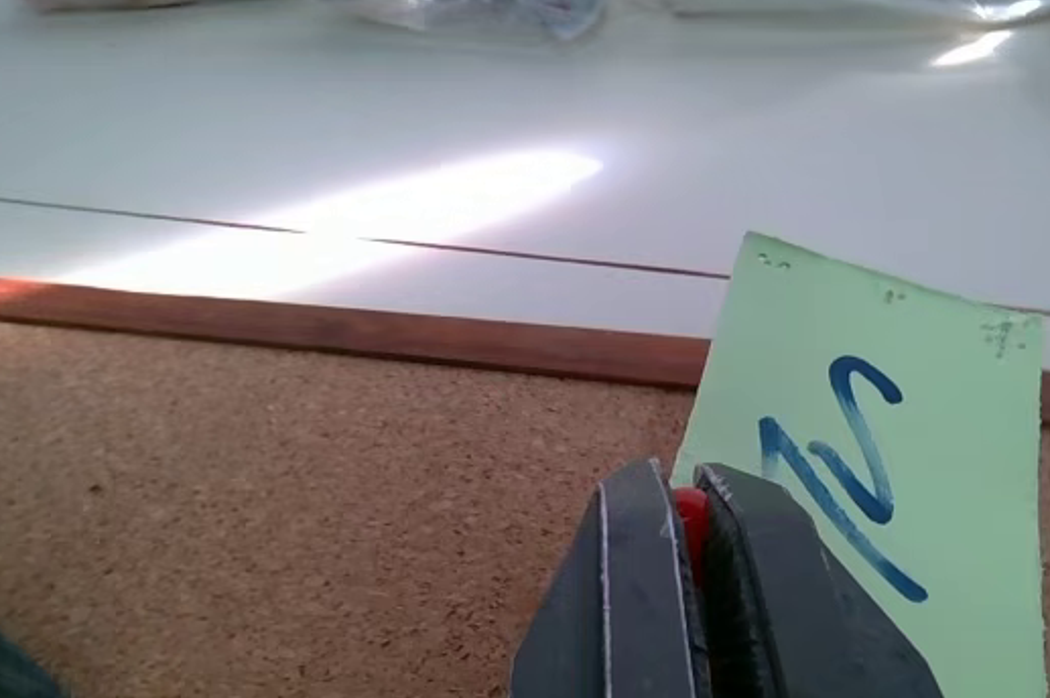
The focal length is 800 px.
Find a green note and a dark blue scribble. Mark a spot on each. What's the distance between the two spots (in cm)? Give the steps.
Green note: pixel (888, 487), depth ≈ 15.0 cm
Dark blue scribble: pixel (784, 447), depth ≈ 14.9 cm
Difference in the image plane ≈ 2.1 cm
Depth difference = 15.0 − 14.9 = 0.1 cm
Distance = √(difference in the image plane² + depth difference²) = √(2.1² + 0.1²) = 2.1 cm
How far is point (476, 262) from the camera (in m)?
0.255
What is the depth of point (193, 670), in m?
0.152
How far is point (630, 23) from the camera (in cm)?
39.0
